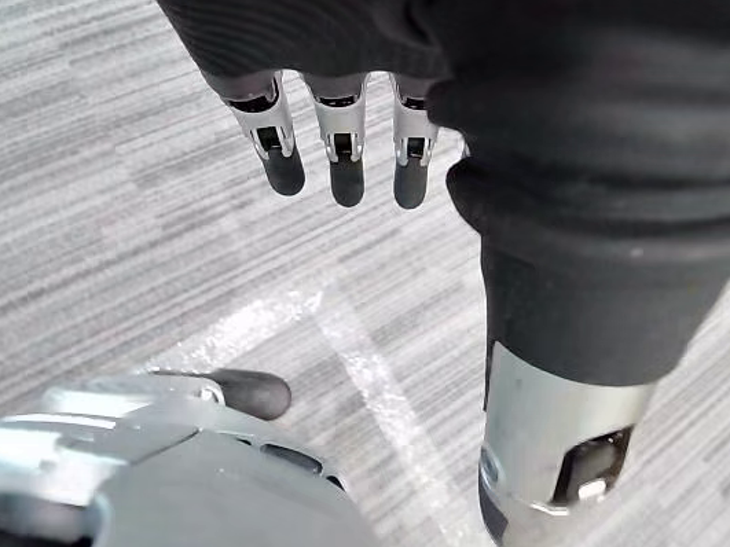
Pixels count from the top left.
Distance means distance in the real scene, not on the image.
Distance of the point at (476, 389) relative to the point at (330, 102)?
50.6 cm.
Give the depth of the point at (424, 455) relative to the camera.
53.9 cm.
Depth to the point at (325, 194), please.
57.9 cm.
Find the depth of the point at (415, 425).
54.5 cm.
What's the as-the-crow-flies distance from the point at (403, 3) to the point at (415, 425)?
54.5 cm.
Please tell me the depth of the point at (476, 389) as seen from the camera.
57.0 cm.
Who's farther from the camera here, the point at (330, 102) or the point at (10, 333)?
The point at (10, 333).
